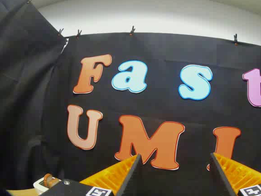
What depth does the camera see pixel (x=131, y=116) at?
About 78.8 cm

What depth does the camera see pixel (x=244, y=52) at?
About 68.1 cm

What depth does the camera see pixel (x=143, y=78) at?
About 83.5 cm

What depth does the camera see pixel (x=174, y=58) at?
About 81.8 cm

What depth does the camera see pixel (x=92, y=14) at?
About 179.9 cm

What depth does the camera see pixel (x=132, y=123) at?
About 77.6 cm

